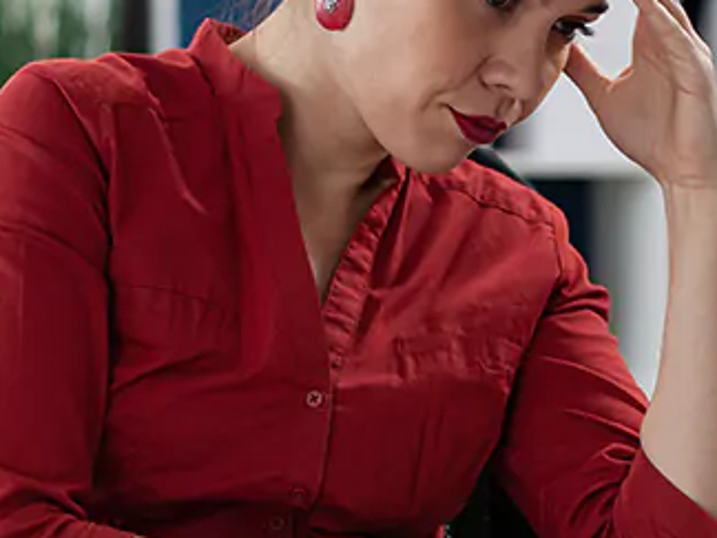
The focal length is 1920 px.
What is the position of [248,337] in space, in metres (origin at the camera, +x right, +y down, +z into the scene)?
(-0.07, 0.05, 1.30)

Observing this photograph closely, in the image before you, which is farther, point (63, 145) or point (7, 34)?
point (7, 34)

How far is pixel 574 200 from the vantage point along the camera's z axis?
3174 millimetres

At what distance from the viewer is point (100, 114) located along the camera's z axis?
128cm

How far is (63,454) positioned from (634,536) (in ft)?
1.23

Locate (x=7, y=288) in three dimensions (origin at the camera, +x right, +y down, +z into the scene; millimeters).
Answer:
(-211, 12, 1182)

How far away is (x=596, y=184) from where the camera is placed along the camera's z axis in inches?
124

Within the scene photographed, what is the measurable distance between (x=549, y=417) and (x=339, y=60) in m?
0.29

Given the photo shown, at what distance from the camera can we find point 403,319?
1.35 m

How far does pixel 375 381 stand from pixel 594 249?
6.09 ft

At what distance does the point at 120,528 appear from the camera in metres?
1.30

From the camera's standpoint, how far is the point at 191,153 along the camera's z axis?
131 cm

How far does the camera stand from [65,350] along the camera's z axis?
1.20 metres

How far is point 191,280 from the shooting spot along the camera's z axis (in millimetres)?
1289

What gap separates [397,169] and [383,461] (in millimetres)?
227

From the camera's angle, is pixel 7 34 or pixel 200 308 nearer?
pixel 200 308

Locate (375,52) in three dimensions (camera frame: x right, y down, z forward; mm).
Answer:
(11, -147, 1307)

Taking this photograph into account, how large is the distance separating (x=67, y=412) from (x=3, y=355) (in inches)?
2.3

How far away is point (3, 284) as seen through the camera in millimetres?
1181

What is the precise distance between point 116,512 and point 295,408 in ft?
0.45

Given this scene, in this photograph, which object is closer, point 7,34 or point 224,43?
point 224,43
